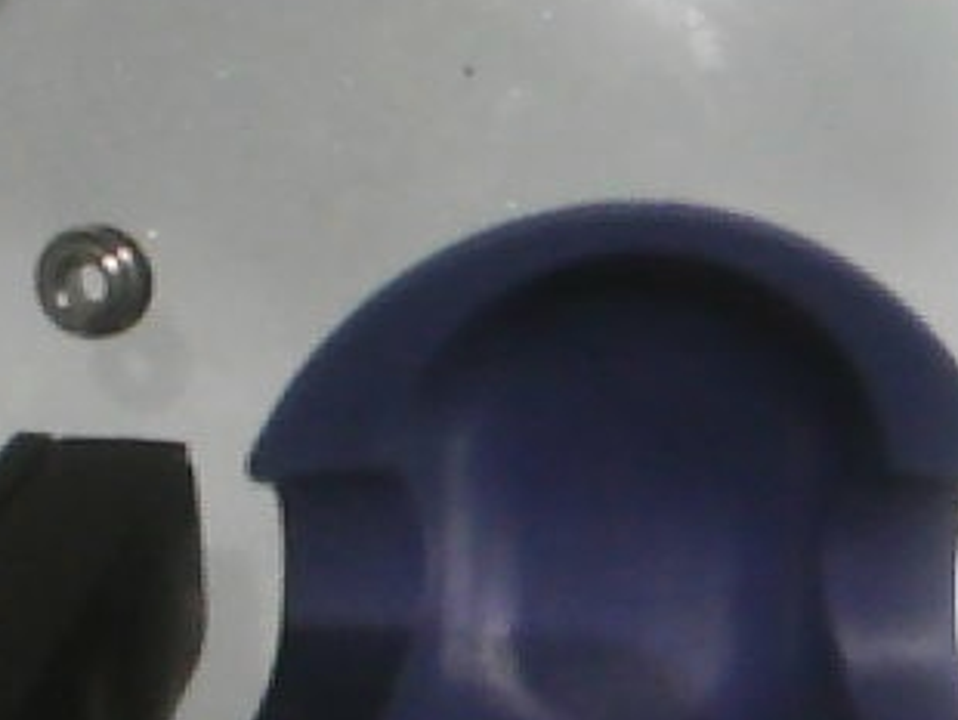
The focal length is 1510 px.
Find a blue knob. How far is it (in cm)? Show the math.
Pixel: (628, 585)
Opposite edges: (284, 588), (954, 595)
Apparent span = sqrt((954 - 284)^2 + (595 - 588)^2) = 670 px
Actual span: about 5.2 cm
Depth = focal length * actual span / apparent span = 1510 * 5.2 / 670 = 11.7 cm
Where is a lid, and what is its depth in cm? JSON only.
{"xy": [647, 1], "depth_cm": 16.6}
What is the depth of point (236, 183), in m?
0.165
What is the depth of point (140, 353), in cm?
16.7
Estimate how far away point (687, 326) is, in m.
0.119
